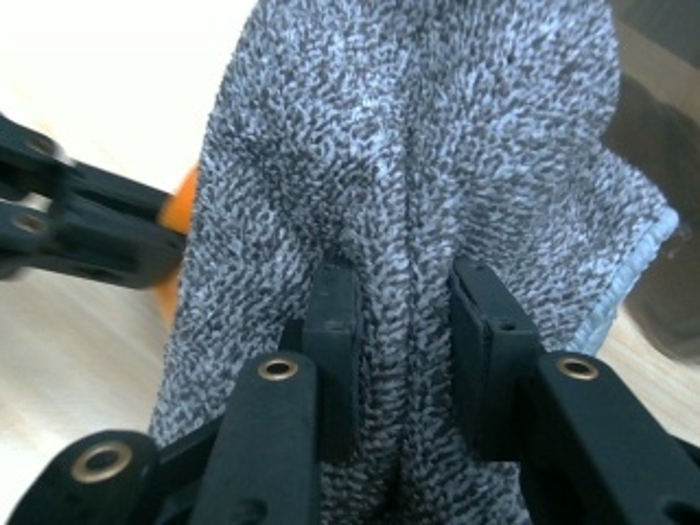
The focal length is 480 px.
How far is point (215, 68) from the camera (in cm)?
26.3
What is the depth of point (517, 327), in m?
0.070
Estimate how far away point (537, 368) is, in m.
0.066
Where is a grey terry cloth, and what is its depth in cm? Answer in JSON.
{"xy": [405, 154], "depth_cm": 8.2}
